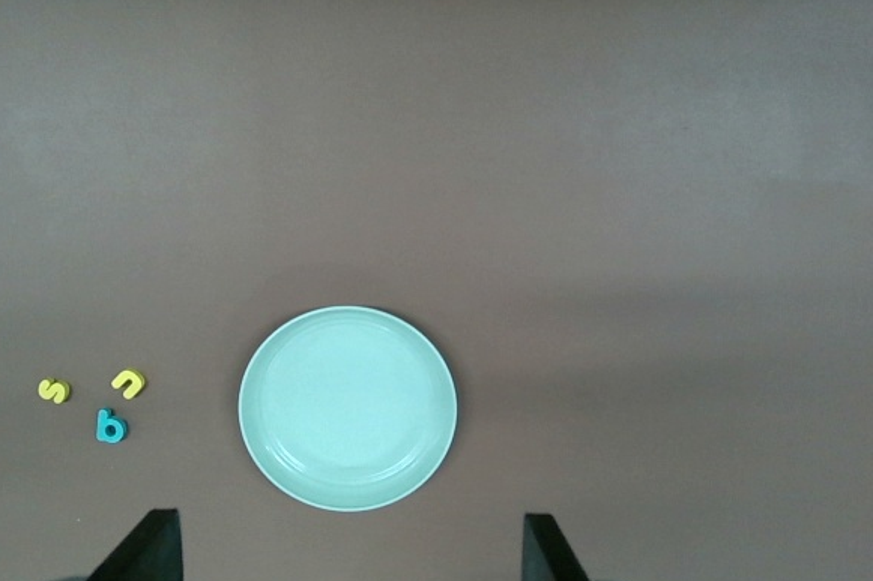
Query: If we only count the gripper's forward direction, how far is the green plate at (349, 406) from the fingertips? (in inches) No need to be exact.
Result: roughly 15 in
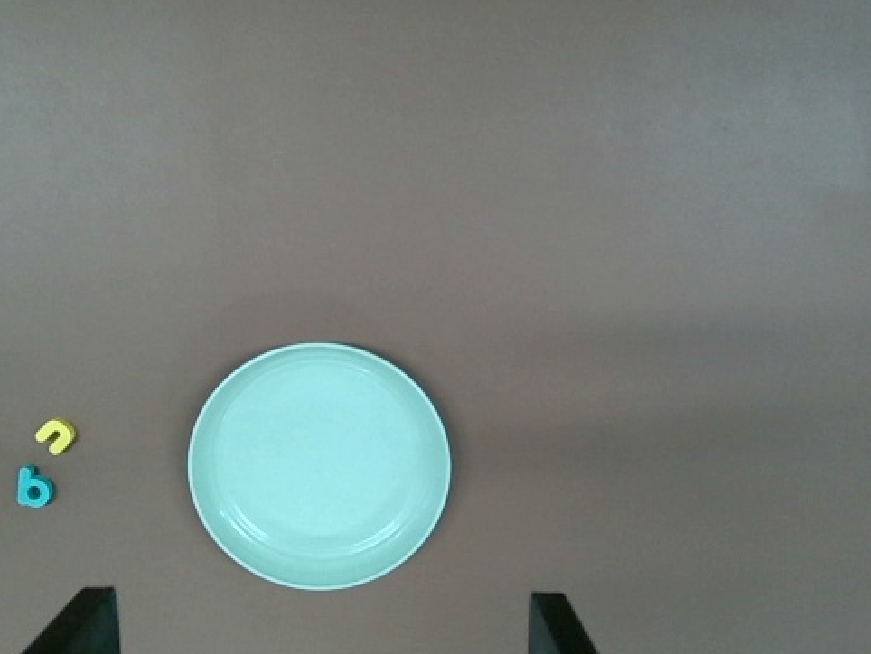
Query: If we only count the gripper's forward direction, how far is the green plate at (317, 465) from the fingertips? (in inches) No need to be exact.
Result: roughly 15 in
